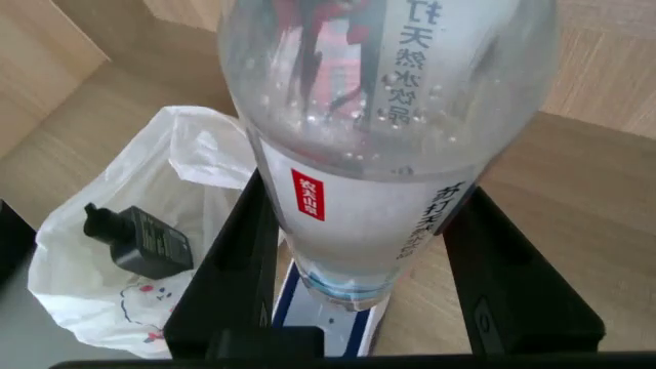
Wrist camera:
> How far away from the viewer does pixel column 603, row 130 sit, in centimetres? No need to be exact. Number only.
39
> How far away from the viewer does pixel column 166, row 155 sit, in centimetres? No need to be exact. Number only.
46
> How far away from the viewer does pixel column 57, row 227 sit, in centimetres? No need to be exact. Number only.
40
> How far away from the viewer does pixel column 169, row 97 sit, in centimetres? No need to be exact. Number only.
61
